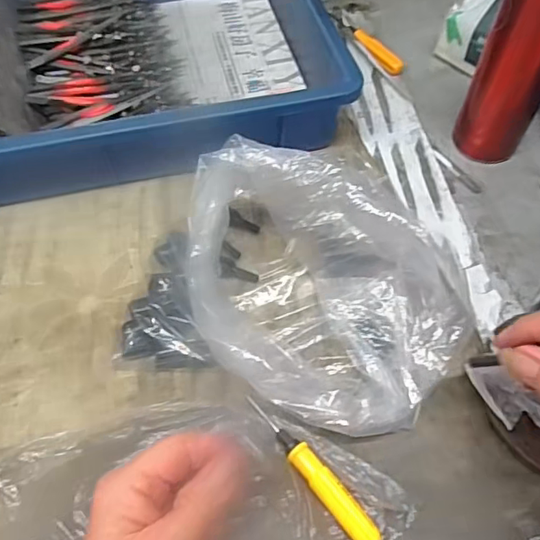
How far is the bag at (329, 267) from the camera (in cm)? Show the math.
Edges: (329, 155), (329, 431)
Real size parallel to the image plane ≈ 18.5 cm
Apparent size = 431 − 155 = 276 px
Focal length ≈ 520 px
Depth = focal length × real size ÷ apparent size = 520 × 18.5 ÷ 276 = 34.9 cm
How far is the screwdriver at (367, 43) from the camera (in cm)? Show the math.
Edges: (330, 12), (401, 73)
Real size parallel to the image plane ≈ 10.2 cm
Apparent size = √((401 − 330)² + (73 − 12)²) = 94 px
Depth = focal length × real size ÷ apparent size = 520 × 10.2 ÷ 94 = 56.4 cm
